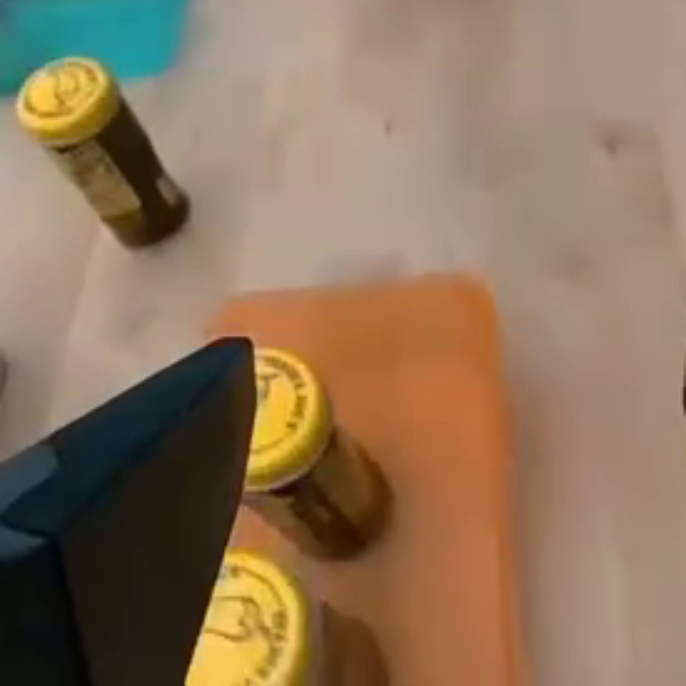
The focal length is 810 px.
[request] If a visual-servo error is the small jar at [315, 482]'s pixel position minus the yellow-lidded jar at [76, 113]'s, does the x part of that error point left or right?
[reply] Right
[request] If someone said the yellow-lidded jar at [76, 113] is to the right of the small jar at [315, 482] in this photo, would they be wrong?
[reply] Yes
